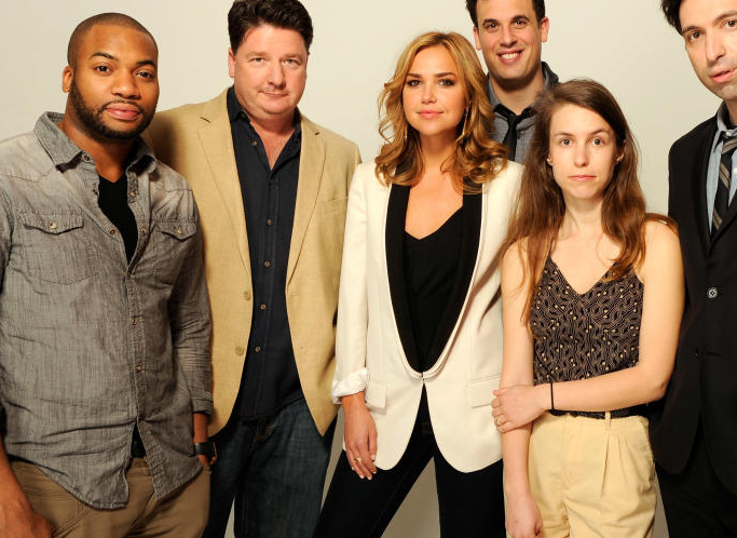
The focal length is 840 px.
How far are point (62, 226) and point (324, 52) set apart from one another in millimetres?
2443

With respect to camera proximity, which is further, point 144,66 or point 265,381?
point 265,381

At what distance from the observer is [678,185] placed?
2.34 meters

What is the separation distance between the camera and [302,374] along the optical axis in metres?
2.71

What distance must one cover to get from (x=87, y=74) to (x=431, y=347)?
3.92 feet

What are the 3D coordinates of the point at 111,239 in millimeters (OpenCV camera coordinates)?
(-647, -75, 2156)

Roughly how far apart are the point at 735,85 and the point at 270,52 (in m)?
1.40

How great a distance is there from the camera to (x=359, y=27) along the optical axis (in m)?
4.23

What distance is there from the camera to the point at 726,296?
2092 millimetres

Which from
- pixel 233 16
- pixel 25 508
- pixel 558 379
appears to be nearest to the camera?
pixel 25 508

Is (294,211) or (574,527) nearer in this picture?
(574,527)

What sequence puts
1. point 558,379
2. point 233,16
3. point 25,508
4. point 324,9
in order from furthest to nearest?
point 324,9 > point 233,16 > point 558,379 > point 25,508

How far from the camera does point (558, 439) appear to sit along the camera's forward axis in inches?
89.5

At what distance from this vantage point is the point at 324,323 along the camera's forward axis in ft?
8.91

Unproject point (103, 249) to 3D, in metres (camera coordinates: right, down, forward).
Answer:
(-0.66, -0.05, 2.14)

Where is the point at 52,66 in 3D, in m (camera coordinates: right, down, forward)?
(-1.69, -1.08, 4.58)

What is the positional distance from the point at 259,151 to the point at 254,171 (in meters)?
0.07

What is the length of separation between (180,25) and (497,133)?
2105 millimetres

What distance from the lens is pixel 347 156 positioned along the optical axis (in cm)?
291

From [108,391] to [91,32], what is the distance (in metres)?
0.92

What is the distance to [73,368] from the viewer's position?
2092mm

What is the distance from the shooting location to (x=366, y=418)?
2566 mm
